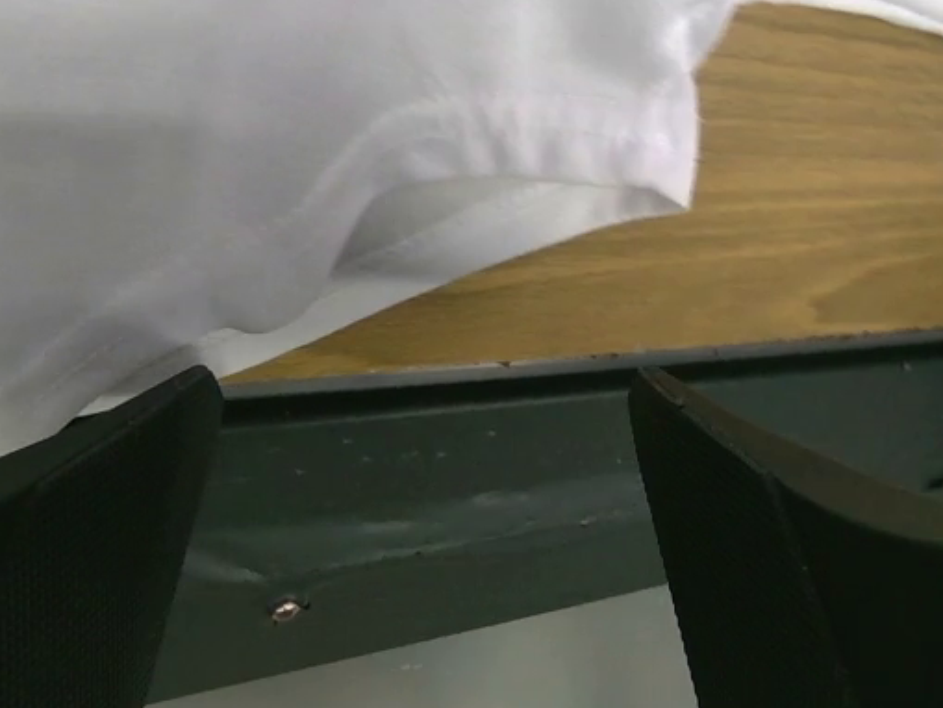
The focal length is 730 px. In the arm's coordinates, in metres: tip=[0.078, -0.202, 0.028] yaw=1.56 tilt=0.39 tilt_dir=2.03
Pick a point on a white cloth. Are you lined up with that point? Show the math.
White cloth: pixel (191, 95)
Spot straight below the gripper: (389, 321)
Error right in the image ≈ -0.030 m
Error up in the image ≈ 0.060 m
Image right, in the arm's axes = (cos(yaw), sin(yaw)) = (cos(1.56), sin(1.56)) = (0.011, 1.000)
Image up, in the arm's axes = (-sin(yaw), cos(yaw)) = (-1.000, 0.011)
Move = error right × image right + error up × image up = -0.030 × (0.011, 1.000) + 0.060 × (-1.000, 0.011) = (-0.060, -0.029) m
Target = tip + move = (0.078, -0.202) + (-0.060, -0.029) = (0.018, -0.231) m
Length of the move = √((-0.060)² + (-0.029)²) = 0.067 m
Lined up (within 0.02 m)? 0.067 ≥ 0.02, so no
